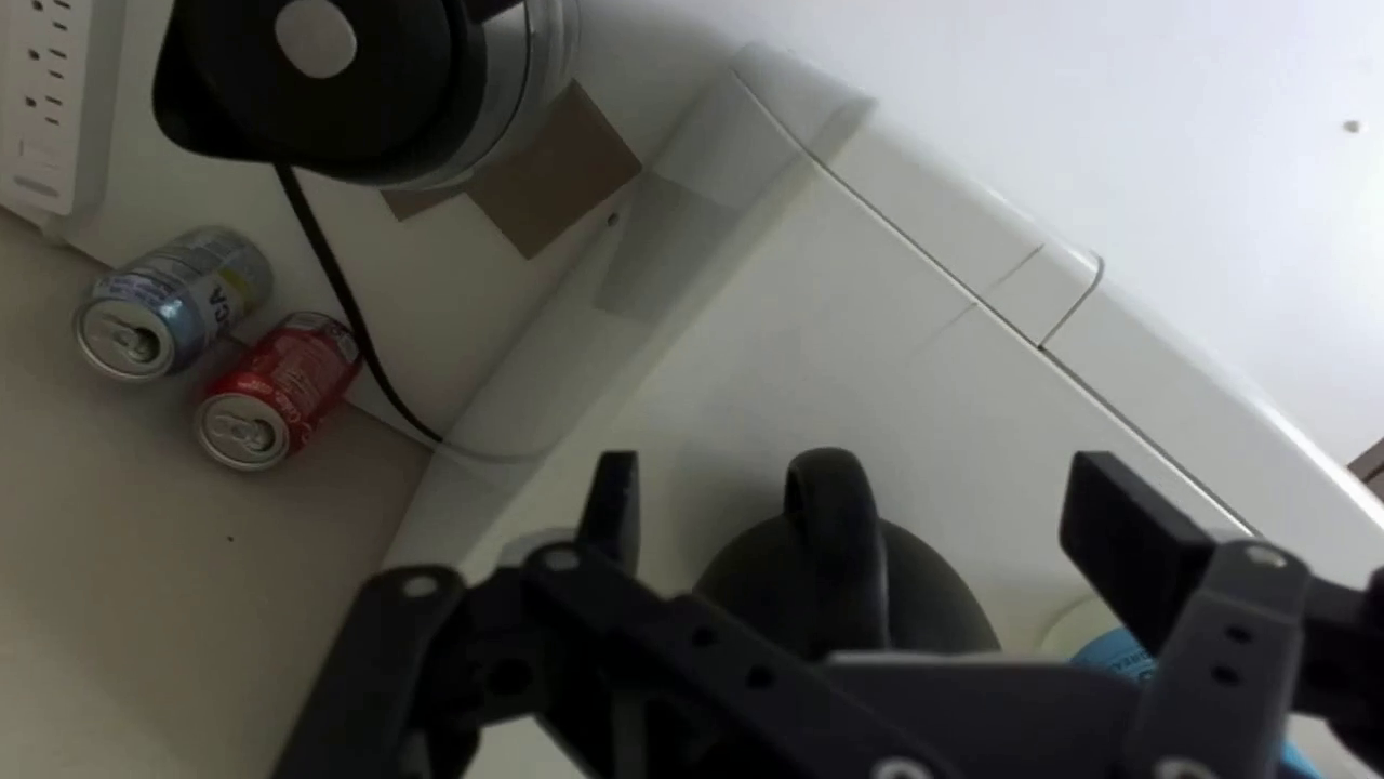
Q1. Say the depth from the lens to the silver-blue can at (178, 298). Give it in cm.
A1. 46.0 cm

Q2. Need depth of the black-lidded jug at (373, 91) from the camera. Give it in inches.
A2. 11.8 in

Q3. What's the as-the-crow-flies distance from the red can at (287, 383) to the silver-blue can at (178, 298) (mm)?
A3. 75 mm

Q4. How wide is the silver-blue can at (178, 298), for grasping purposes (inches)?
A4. 2.7 in

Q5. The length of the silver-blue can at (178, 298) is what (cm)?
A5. 12.5 cm

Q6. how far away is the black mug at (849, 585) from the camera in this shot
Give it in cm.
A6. 20.8 cm

